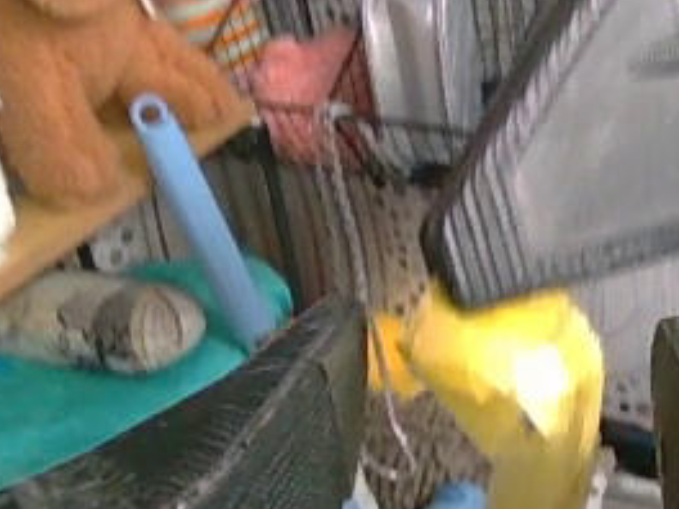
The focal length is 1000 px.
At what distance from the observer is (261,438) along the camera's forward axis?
0.096 meters

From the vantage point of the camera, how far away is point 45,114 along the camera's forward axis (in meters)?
0.547

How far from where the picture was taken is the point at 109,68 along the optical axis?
0.577 m

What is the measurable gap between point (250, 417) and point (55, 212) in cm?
47.8

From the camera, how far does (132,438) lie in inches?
3.86

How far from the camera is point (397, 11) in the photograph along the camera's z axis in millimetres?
619

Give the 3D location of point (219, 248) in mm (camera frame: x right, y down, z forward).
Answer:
(-67, -4, 602)

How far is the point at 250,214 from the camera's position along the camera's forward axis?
2.530 feet

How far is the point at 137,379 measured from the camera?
598 mm

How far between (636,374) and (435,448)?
0.197 metres

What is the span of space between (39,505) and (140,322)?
53.1cm

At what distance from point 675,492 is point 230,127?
54.4 centimetres

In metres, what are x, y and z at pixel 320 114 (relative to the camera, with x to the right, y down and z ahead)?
(-0.010, -0.090, 0.653)

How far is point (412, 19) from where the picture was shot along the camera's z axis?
61.5cm

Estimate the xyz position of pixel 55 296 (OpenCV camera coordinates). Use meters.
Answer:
(-0.166, 0.025, 0.635)

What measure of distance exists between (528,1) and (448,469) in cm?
35.6

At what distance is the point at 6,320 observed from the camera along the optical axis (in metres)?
0.638
